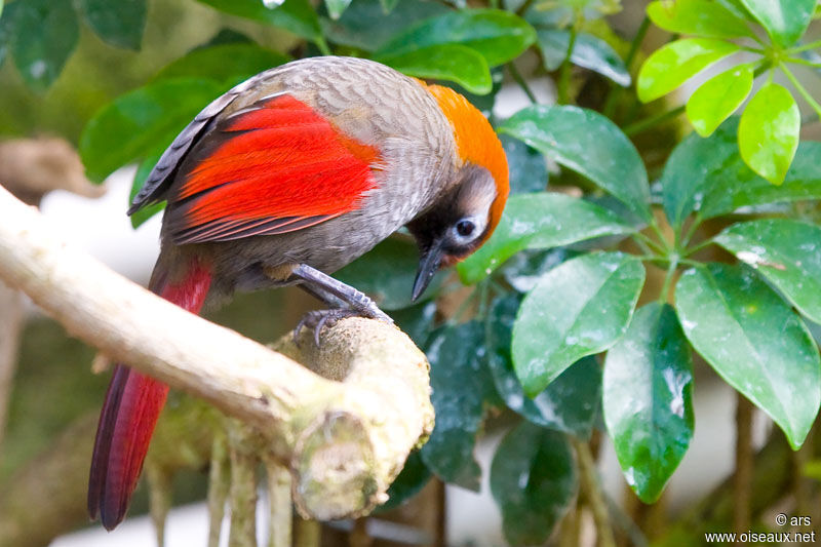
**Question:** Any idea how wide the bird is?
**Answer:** 7.3 cm

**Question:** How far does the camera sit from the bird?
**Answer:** 33.4 cm

